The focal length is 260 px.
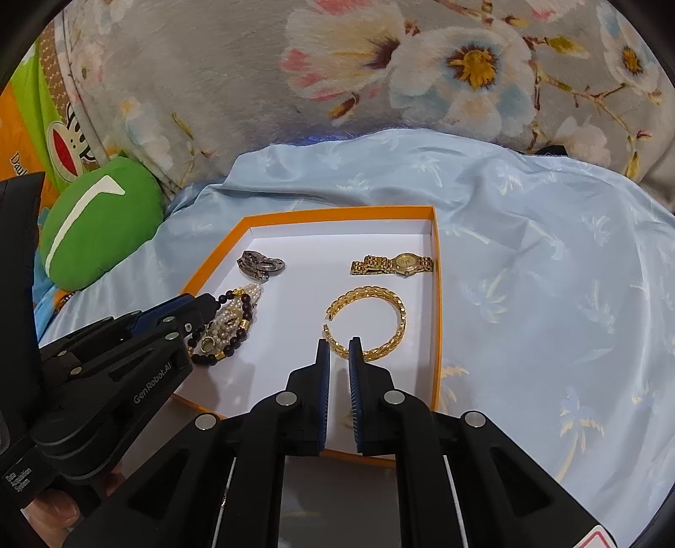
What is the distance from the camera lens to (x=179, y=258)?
297mm

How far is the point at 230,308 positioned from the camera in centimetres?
20.0

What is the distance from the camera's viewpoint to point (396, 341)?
161mm

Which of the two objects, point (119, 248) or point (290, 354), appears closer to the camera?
point (290, 354)

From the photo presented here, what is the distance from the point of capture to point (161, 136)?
35.6cm

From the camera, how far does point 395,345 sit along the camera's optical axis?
16.0cm

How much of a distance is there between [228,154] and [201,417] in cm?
45.1

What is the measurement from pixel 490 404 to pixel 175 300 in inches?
8.15

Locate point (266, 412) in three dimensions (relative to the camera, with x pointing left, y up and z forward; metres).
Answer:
(0.022, -0.039, 0.070)

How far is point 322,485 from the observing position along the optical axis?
0.105 m

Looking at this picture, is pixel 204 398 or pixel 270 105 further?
pixel 270 105

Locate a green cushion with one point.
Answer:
(99, 221)

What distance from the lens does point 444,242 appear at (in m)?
0.225

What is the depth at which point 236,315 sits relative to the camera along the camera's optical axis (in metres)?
0.195

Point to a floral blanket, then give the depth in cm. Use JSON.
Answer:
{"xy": [380, 68], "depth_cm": 25.3}

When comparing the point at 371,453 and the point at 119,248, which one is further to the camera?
the point at 119,248

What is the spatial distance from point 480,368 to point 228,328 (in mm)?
180

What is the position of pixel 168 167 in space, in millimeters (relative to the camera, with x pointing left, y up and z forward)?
(355, 241, 417)

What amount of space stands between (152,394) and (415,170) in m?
0.304
